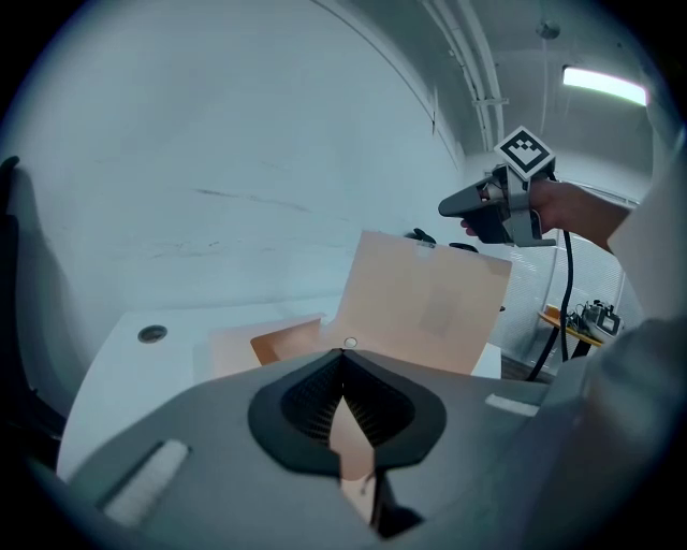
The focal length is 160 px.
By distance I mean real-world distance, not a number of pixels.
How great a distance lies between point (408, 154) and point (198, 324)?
4.132 feet

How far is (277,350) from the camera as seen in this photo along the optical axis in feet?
0.96

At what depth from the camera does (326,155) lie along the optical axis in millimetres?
512

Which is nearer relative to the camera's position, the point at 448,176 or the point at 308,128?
the point at 308,128

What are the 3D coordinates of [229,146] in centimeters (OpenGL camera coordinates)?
(-30.1, 33.5, -31.6)

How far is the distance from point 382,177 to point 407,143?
386 mm

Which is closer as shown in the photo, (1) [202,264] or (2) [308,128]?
(1) [202,264]

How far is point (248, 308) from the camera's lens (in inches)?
17.45

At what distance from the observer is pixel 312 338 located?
365mm

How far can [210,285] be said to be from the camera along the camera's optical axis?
1.252ft

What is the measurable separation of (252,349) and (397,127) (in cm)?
116.8

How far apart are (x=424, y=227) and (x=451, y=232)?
95.8 cm

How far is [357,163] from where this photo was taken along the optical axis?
61.2 cm

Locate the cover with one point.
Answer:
(424, 306)

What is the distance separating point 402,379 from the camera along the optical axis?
0.223ft

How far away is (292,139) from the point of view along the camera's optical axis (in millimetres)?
419

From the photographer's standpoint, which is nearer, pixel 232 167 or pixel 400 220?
pixel 232 167

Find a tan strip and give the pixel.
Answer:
(352,446)

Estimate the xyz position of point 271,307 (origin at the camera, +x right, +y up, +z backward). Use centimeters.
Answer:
(-22.7, -11.5, -48.7)
